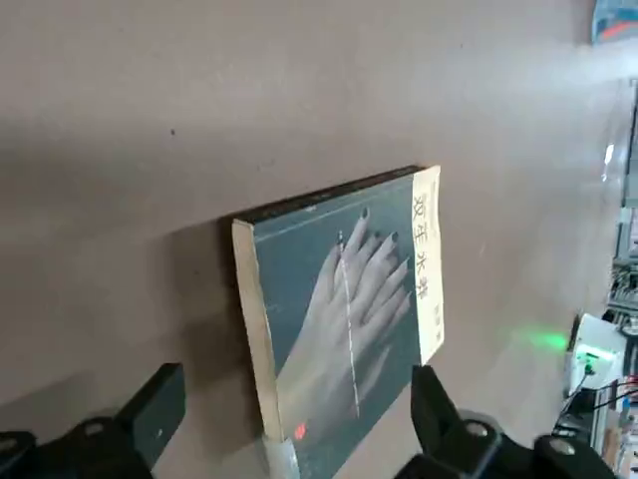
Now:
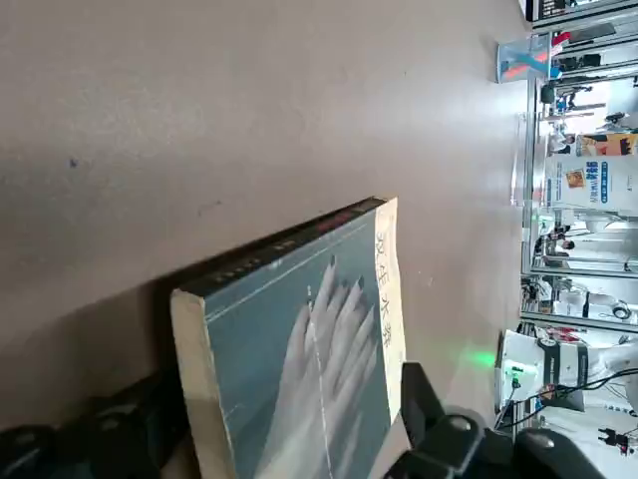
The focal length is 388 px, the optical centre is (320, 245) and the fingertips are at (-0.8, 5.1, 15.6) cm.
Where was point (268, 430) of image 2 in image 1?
[298, 333]
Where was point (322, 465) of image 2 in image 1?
[346, 376]
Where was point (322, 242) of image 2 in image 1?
[355, 197]
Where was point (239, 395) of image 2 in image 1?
[277, 298]
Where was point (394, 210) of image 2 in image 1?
[436, 177]
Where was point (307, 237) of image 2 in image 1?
[341, 191]
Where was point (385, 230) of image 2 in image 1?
[425, 194]
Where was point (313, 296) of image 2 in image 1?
[344, 240]
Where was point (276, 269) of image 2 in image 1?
[311, 213]
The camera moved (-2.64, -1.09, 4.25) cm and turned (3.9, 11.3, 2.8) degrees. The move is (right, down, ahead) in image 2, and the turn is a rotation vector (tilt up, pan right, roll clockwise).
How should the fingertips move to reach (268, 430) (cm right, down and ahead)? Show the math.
In image 1: (298, 333)
Lens distortion: small
With the camera's turn undone = (298, 333) rotated by (-3.9, -11.3, -2.8) degrees = (223, 367)
Disparity in y = 367 - 430 = -63 px
Pixels from centre = 367 - 245 = 122 px
Depth = (focal length * move down - pixels from centre * move ahead) / disparity = (388 * (-1.09) - 122 * 4.25) / (-63) = (-422.92 - 518.5) / (-63) = -941.42 / (-63) = 14.9 cm
Right of the camera = (x - centre x) * depth / focal length = (268 - 320) * 14.9 / 388 = -2.0 cm
Down from the camera = (y - centre y) * depth / focal length = (430 - 245) * 14.9 / 388 = 7.1 cm
Offset = (right, down, depth) - fingertips = (-2.0, 7.1, 14.9) - (-0.8, 5.1, 15.6) = (-1.2, 2.0, -0.7) cm
Is that point where the fingertips would close? no
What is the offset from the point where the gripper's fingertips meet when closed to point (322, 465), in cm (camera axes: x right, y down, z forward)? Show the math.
In image 1: (346, 376)
Lens distortion: small
With the camera's turn undone = (346, 376) rotated by (-3.9, -11.3, -2.8) degrees = (276, 407)
Disparity in y = 407 - 465 = -58 px
Pixels from centre = 407 - 245 = 162 px
Depth = (focal length * move down - pixels from centre * move ahead) / disparity = (388 * (-1.09) - 162 * 4.25) / (-58) = (-422.92 - 688.5) / (-58) = -1111.42 / (-58) = 19.2 cm
Right of the camera ~ 0.1 cm
Down from the camera ~ 11.1 cm
Offset = (right, down, depth) - fingertips = (0.1, 11.1, 19.2) - (-0.8, 5.1, 15.6) = (0.9, 6.0, 3.6) cm
Is that point where the fingertips would close? no
